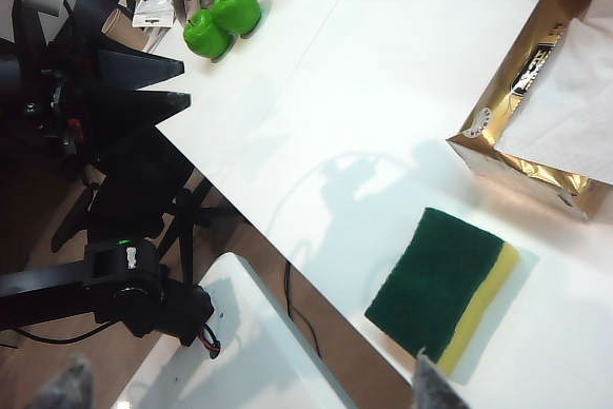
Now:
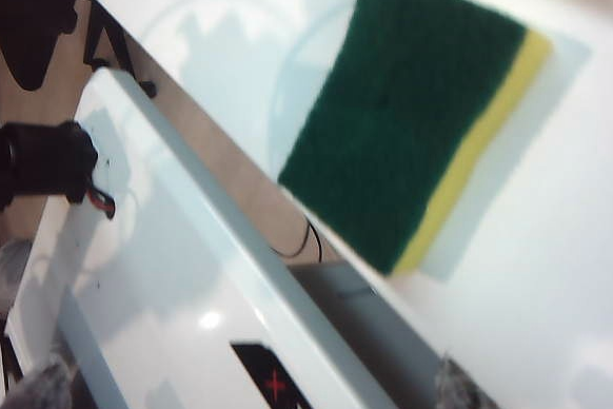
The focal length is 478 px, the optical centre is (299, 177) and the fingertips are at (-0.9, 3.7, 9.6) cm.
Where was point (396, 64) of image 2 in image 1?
[439, 254]
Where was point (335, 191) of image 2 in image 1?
[401, 319]
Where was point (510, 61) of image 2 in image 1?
[496, 253]
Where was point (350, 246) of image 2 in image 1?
[408, 352]
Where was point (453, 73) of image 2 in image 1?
[468, 259]
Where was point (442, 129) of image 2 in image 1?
[463, 287]
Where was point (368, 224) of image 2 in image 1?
[420, 338]
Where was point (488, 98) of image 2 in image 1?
[486, 273]
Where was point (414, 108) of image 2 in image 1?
[448, 276]
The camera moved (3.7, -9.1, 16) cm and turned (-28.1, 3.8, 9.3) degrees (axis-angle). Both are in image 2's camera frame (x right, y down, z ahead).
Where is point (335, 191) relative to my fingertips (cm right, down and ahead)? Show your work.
In image 1: (401, 319)
Lens distortion: small
With the camera's turn undone = (401, 319) rotated by (28.1, -3.8, -9.3) degrees = (369, 65)
Shift in y = 65 - 191 = -126 px
Pixels from centre = 65 - 177 = -112 px
Depth = (focal length * move down - pixels from centre * move ahead) / shift = (478 * (-9.1) - (-112) * 16) / (-126) = (-4349.8 - (-1792)) / (-126) = -2557.8 / (-126) = 20.3 cm
Right of the camera = (x - centre x) * depth / focal length = (335 - 299) * 20.3 / 478 = 1.5 cm
Down from the camera = (y - centre y) * depth / focal length = (191 - 177) * 20.3 / 478 = 0.6 cm
From the fingertips = (right, down, depth) - fingertips = (1.5, 0.6, 20.3) - (-0.9, 3.7, 9.6) = (2.4, -3.1, 10.7) cm
Between the fingers? no
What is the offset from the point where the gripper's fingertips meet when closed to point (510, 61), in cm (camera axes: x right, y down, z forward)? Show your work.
In image 1: (496, 253)
Lens distortion: small
With the camera's turn undone = (496, 253) rotated by (28.1, -3.8, -9.3) degrees = (460, -19)
Shift in y = -19 - 61 = -80 px
Pixels from centre = -19 - 177 = -196 px
Depth = (focal length * move down - pixels from centre * move ahead) / shift = (478 * (-9.1) - (-196) * 16) / (-80) = (-4349.8 - (-3136)) / (-80) = -1213.8 / (-80) = 15.2 cm
Right of the camera = (x - centre x) * depth / focal length = (510 - 299) * 15.2 / 478 = 6.7 cm
Down from the camera = (y - centre y) * depth / focal length = (61 - 177) * 15.2 / 478 = -3.7 cm
From the fingertips = (right, down, depth) - fingertips = (6.7, -3.7, 15.2) - (-0.9, 3.7, 9.6) = (7.6, -7.4, 5.6) cm
Between the fingers? no
